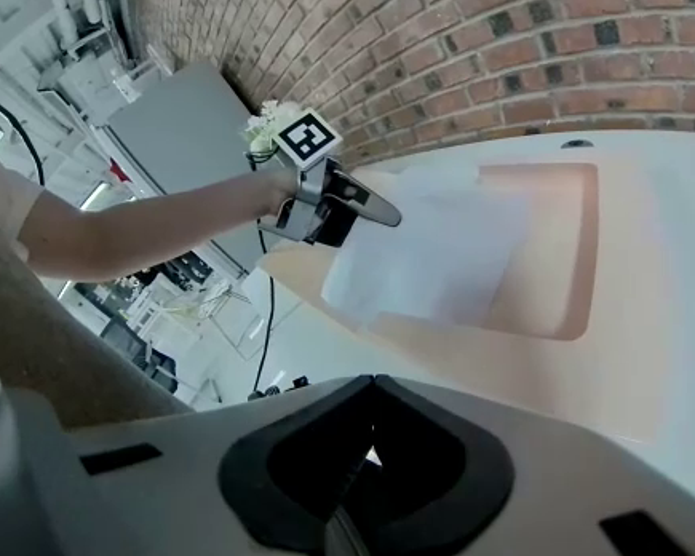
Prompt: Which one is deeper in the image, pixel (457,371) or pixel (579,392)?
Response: pixel (457,371)

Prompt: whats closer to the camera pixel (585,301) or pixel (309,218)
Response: pixel (585,301)

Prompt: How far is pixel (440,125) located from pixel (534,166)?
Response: 36.0 centimeters

